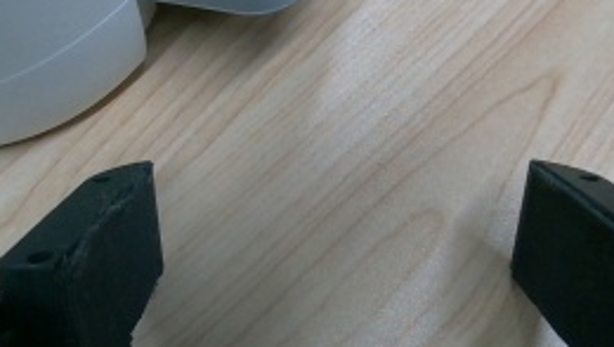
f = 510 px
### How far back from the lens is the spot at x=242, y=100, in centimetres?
12.4 centimetres

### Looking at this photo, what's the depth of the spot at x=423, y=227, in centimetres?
10.9 centimetres

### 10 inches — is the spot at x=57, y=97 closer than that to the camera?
Yes

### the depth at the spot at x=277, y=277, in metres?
0.103 metres

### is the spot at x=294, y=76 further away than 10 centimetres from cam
Yes

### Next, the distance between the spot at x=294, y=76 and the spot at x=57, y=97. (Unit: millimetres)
53 millimetres

